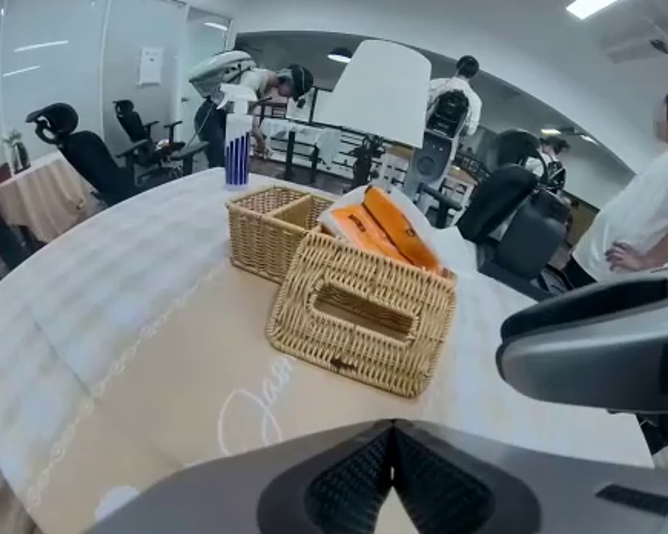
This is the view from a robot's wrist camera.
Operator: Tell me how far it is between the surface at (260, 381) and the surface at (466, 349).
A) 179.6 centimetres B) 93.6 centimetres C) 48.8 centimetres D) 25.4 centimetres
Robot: D
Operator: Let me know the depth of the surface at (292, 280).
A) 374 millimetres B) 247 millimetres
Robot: B
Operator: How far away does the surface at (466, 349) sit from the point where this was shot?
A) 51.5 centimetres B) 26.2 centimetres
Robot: B
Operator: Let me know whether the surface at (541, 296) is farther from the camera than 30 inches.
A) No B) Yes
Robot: A
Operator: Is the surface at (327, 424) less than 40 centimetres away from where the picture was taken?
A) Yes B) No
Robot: A
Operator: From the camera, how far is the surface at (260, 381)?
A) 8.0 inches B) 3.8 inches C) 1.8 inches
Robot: A
